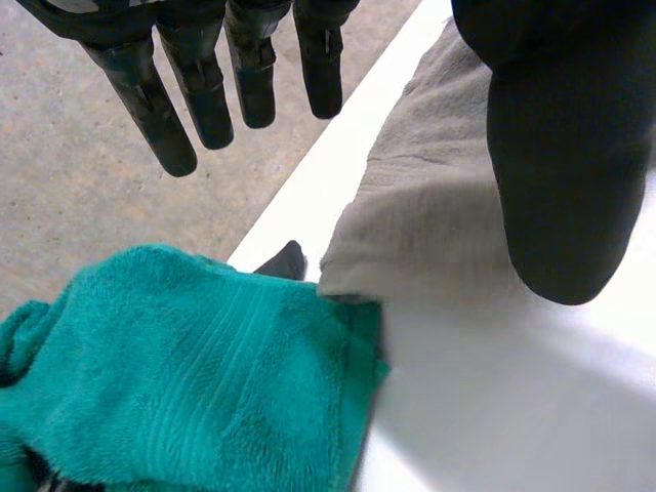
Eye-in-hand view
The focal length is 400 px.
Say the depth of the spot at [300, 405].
~0.193 m
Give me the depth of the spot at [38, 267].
~0.529 m
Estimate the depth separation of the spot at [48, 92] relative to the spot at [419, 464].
~0.333 m
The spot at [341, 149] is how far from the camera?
~0.518 m
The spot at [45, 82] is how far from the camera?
~0.503 m
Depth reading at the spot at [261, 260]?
~0.489 m
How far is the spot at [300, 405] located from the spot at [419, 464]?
~0.059 m
